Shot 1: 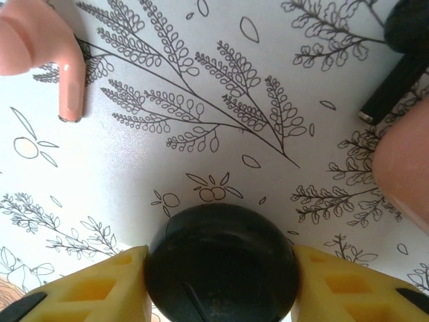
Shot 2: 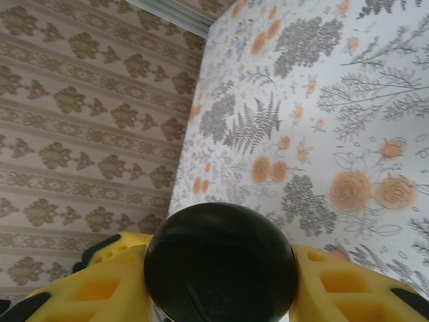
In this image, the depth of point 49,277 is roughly 640 mm.
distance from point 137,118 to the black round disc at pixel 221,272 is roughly 697 mm
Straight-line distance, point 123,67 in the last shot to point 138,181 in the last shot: 311 mm.
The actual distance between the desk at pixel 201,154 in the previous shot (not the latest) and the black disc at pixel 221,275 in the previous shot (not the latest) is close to 37 mm.
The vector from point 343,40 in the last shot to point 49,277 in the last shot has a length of 781 mm.
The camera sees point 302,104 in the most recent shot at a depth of 337 mm.
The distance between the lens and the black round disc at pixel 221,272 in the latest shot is 76 mm.
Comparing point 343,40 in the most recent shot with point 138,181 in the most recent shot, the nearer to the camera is point 343,40 in the most recent shot.
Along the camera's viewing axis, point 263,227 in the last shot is 79 mm out.
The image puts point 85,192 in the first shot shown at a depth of 93 mm.
